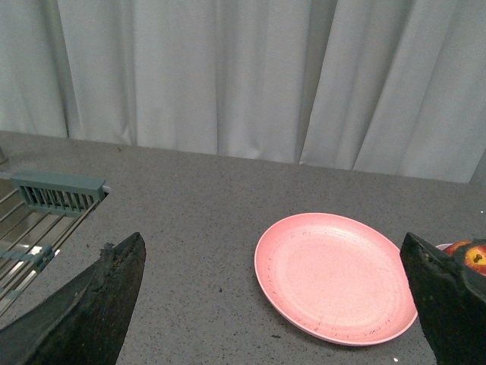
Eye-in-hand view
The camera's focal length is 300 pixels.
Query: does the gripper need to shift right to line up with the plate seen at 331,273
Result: yes
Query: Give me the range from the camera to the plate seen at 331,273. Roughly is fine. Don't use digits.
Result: four hundred forty-two millimetres
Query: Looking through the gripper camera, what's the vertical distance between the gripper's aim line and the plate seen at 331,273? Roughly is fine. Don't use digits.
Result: two hundred sixty-three millimetres down
